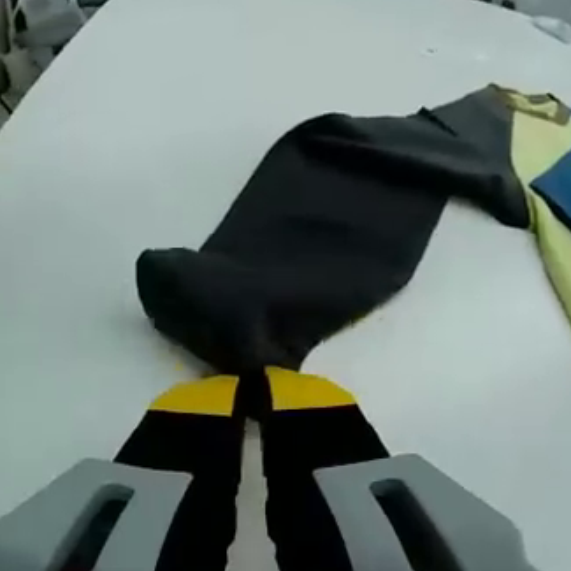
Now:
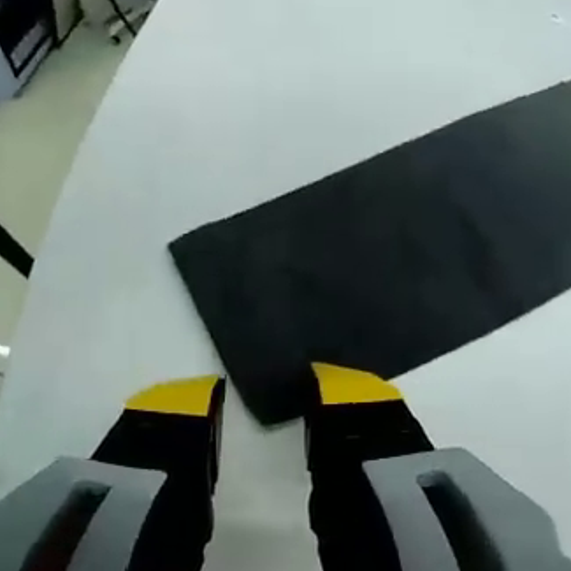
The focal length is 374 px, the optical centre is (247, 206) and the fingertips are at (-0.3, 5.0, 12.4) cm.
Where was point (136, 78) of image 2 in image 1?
[20, 139]
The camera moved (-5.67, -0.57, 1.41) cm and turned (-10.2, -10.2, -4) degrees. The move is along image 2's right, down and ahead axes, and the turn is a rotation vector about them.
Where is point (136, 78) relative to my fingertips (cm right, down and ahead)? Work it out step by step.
Same point in image 1: (20, 139)
Lens distortion: too large to triangulate
Estimated depth ≈ 25.0 cm
Right of the camera ≈ -8.1 cm
Down from the camera ≈ -9.2 cm
Offset = (right, down, depth) − fingertips = (-8.1, -9.2, 25.0) − (-0.3, 5.0, 12.4) = (-7.8, -14.2, 12.6) cm
If I closed now, would that point be between the fingertips? no
